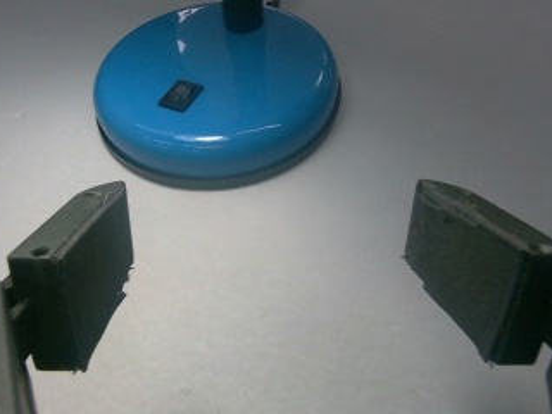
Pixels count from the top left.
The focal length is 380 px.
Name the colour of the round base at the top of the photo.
Bright blue.

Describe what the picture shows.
Two dark gripper fingers are spread apart over a pale surface, with a round, glossy blue base that has a black switch and a dark post in front of them.

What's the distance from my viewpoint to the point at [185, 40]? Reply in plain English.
8.4 inches.

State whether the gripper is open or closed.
The gripper is open.

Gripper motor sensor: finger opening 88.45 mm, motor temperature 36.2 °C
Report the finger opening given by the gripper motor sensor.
88.45 mm

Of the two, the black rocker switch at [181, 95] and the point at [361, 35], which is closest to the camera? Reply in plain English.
The black rocker switch at [181, 95], it seems.

